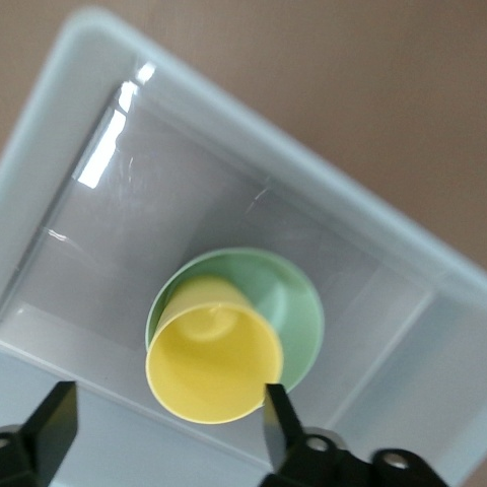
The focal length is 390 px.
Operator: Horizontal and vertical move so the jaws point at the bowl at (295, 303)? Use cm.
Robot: That's 8.5 centimetres to the right and 0.9 centimetres up.
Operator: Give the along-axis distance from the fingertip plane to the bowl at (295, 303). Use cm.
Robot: That'd be 13.3 centimetres.
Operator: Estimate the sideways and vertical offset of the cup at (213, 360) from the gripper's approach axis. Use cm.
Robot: To center the cup at (213, 360) on the tool axis, the gripper moves 2.3 centimetres to the right and 2.7 centimetres down.
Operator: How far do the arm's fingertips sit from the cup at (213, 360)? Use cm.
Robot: My estimate: 11.6 centimetres.
